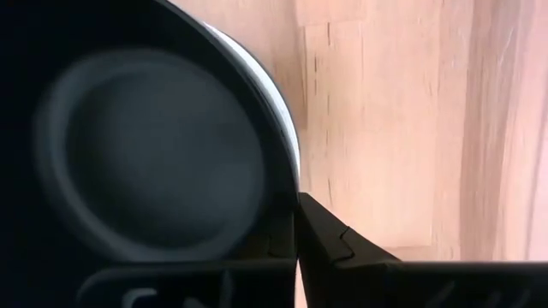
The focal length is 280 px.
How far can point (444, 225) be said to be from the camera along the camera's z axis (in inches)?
8.78

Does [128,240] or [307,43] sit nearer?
[128,240]

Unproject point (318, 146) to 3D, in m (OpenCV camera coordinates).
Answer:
(0.037, -0.007, 0.218)

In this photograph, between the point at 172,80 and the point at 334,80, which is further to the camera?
the point at 334,80

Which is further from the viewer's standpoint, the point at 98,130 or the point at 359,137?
the point at 359,137

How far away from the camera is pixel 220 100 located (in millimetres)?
137

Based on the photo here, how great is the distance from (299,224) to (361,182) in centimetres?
15.0

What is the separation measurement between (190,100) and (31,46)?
0.08 metres

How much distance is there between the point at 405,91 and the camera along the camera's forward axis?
200 millimetres

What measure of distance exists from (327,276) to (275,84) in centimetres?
16.3

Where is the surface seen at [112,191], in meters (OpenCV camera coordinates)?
(-0.090, 0.020, 0.156)

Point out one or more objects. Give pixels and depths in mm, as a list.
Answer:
- black bowl [154,154]: 148 mm

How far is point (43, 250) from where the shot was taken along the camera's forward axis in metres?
0.15

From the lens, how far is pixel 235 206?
149 mm

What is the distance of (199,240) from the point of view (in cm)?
15.5

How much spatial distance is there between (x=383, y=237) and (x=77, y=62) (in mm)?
241

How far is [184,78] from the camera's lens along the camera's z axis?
137 mm

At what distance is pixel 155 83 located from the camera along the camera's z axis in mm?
140
